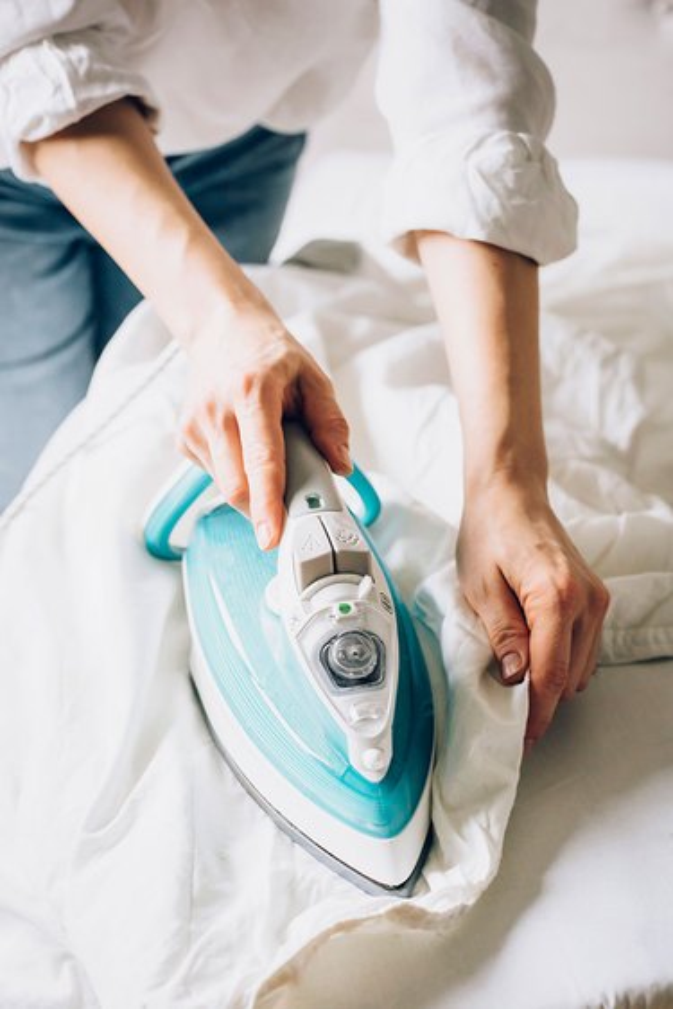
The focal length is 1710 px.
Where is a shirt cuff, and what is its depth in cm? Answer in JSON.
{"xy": [481, 194], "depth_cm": 105.9}
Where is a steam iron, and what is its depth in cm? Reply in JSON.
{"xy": [311, 666], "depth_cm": 94.3}
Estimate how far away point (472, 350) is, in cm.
106.1
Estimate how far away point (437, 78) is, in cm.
108.8
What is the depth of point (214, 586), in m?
1.029
